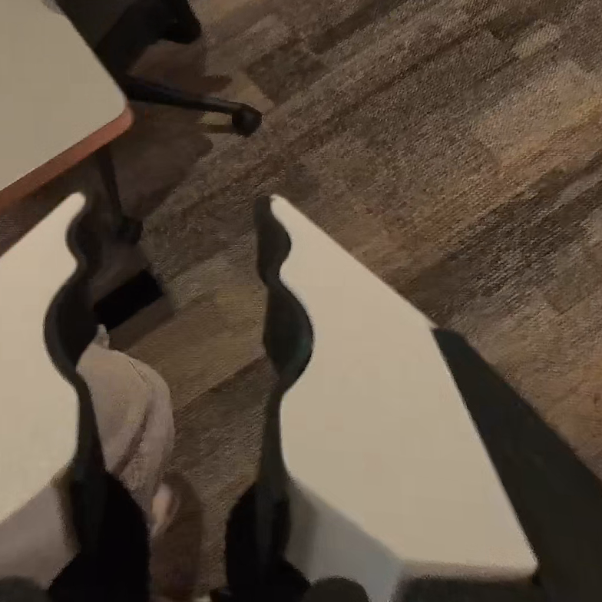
real distance the spot at (408, 501) to the spot at (223, 534) (metres) = 1.19
camera-to-spot at (259, 190) distance (metres) = 1.42
distance between the spot at (259, 190) and the spot at (189, 125) (metres) = 0.26
lens-to-spot at (408, 501) distance (metres) = 0.07
camera depth of the spot at (286, 4) (metres) = 1.61
the spot at (558, 11) observed depth (metres) = 1.55
the spot at (204, 507) distance from lens (metres) = 1.19
